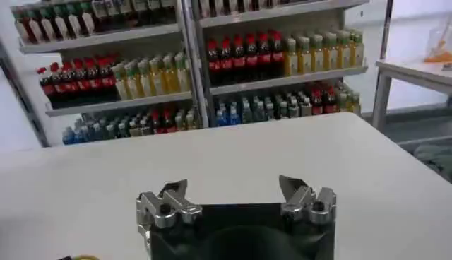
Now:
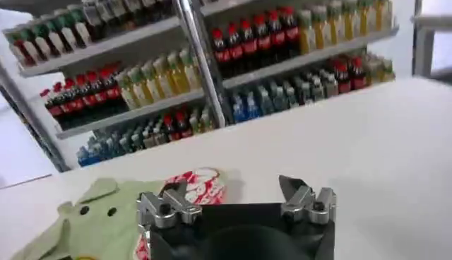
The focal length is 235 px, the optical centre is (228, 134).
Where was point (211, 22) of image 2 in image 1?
[208, 33]
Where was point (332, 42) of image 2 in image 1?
[311, 70]
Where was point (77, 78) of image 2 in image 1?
[74, 62]
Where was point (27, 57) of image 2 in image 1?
[30, 35]
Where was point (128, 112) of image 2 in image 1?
[119, 102]
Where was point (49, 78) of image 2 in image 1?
[47, 57]
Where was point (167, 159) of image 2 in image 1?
[149, 147]
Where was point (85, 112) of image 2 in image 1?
[77, 95]
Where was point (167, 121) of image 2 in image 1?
[154, 115]
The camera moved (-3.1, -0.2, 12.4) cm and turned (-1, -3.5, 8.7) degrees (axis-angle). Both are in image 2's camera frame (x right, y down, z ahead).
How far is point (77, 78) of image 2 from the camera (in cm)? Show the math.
Match in image 1: (74, 62)
Lens distortion: small
Corrected for the turn = (74, 62) rotated by (1, 3.5, -8.7) degrees = (84, 83)
Parallax in x = 84 − 77 = 7 px, too small to triangulate
Depth ≈ 134.1 cm
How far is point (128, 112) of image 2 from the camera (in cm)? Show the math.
Match in image 1: (119, 102)
Lens distortion: small
Corrected for the turn = (119, 102) rotated by (1, 3.5, -8.7) degrees = (132, 114)
Parallax in x = 132 − 128 = 4 px, too small to triangulate
Depth ≈ 125.7 cm
